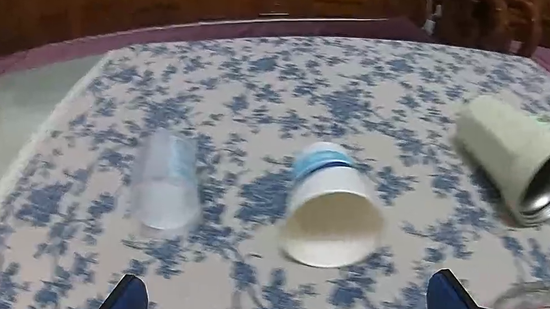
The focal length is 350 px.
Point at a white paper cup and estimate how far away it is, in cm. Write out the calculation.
Pixel: (329, 212)
Opposite edges: (287, 198), (381, 215)
Apparent span = √((381 − 287)² + (215 − 198)²) = 96 px
Physical span ≈ 6.4 cm
Depth = focal length × physical span ÷ apparent span = 350 × 6.4 ÷ 96 = 23.3 cm
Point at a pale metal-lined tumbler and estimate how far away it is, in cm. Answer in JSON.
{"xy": [516, 161], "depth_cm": 25.4}
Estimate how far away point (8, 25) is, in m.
1.10
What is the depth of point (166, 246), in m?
0.26
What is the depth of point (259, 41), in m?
0.63
